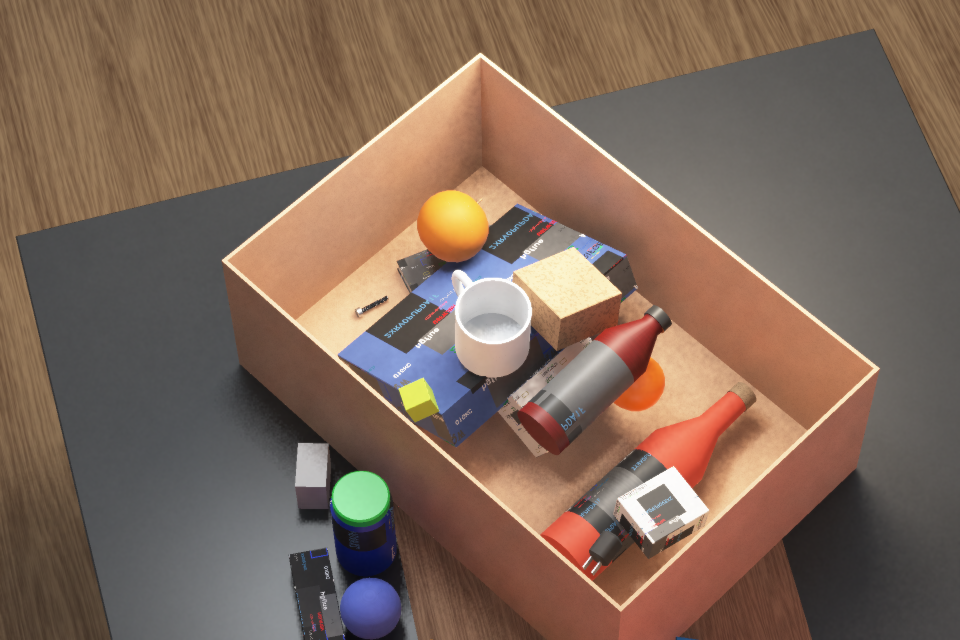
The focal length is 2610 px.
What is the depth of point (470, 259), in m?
3.046
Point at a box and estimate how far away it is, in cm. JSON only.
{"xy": [661, 512], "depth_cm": 281.4}
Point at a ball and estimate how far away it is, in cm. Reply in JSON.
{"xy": [370, 608], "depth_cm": 281.0}
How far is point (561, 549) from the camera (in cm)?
283.8
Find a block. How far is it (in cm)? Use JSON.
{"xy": [418, 400], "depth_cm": 284.5}
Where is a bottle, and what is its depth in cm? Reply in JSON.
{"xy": [639, 468], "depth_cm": 287.7}
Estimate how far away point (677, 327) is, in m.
3.061
